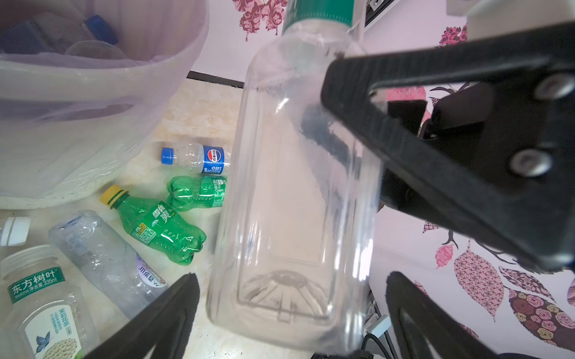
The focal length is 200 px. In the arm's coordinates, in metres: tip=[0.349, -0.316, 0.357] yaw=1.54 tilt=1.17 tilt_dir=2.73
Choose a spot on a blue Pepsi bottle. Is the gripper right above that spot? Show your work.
Blue Pepsi bottle: at (213, 159)
Where the gripper would land: (142, 302)
Error right in the picture ≈ 0.038 m
Error up in the picture ≈ 0.235 m
Picture right, in the arm's axes = (cos(yaw), sin(yaw)) = (cos(1.54), sin(1.54)) = (0.031, 1.000)
Picture up, in the arm's axes = (-sin(yaw), cos(yaw)) = (-1.000, 0.031)
Move = error right × picture right + error up × picture up = 0.038 × (0.031, 1.000) + 0.235 × (-1.000, 0.031) = (-0.234, 0.045) m
Target = tip + move = (0.349, -0.316) + (-0.234, 0.045) = (0.115, -0.271) m
Length of the move = √((-0.234)² + 0.045²) = 0.238 m
Lined up (within 0.02 m)? 0.238 ≥ 0.02, so no
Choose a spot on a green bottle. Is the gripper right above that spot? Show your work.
Green bottle: at (156, 226)
Where the gripper would land: (142, 302)
Error right in the picture ≈ -0.022 m (measured parallel to the ground, though from here the point appears right of the landing spot)
Error up in the picture ≈ 0.091 m
Picture right, in the arm's axes = (cos(yaw), sin(yaw)) = (cos(1.54), sin(1.54)) = (0.031, 1.000)
Picture up, in the arm's axes = (-sin(yaw), cos(yaw)) = (-1.000, 0.031)
Move = error right × picture right + error up × picture up = -0.022 × (0.031, 1.000) + 0.091 × (-1.000, 0.031) = (-0.092, -0.019) m
Target = tip + move = (0.349, -0.316) + (-0.092, -0.019) = (0.257, -0.335) m
Length of the move = √((-0.092)² + (-0.019)²) = 0.094 m
Lined up (within 0.02 m)? 0.094 ≥ 0.02, so no
